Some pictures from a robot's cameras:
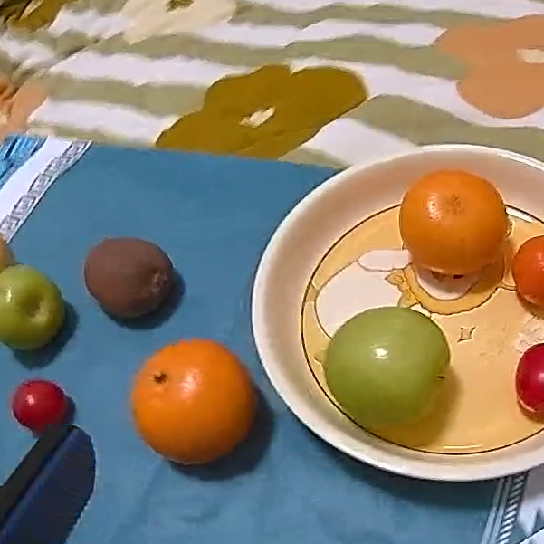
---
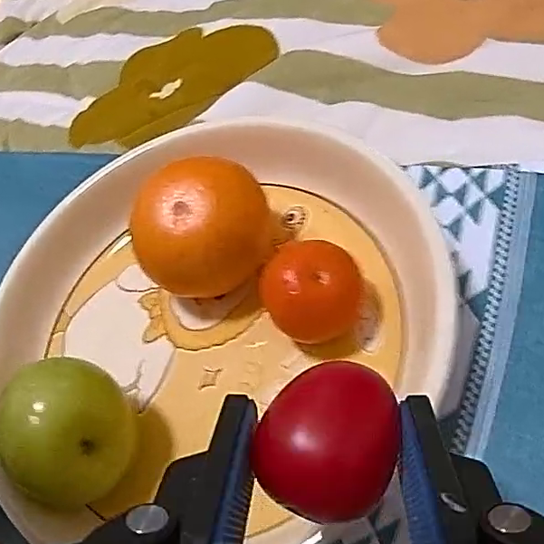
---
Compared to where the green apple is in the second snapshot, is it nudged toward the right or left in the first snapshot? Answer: Right
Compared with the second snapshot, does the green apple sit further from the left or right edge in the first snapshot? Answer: Left
